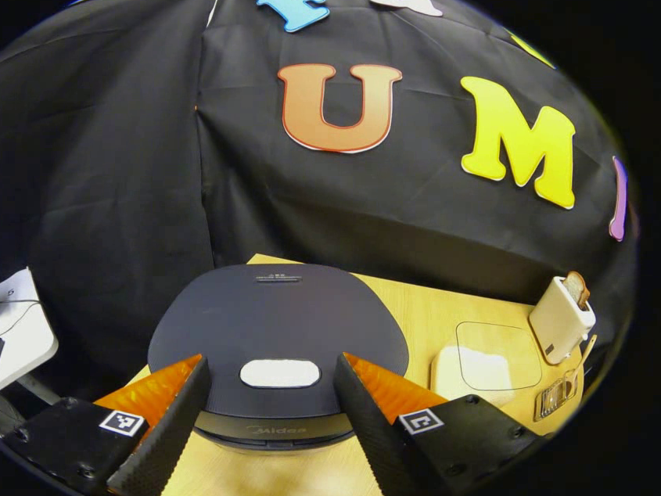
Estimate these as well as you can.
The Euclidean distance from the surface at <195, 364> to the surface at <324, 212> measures 0.516 m.
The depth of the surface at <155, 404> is 0.065 m.
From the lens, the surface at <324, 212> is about 0.595 m away.
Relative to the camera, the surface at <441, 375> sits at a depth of 0.317 m.
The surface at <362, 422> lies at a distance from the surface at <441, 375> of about 0.314 m.
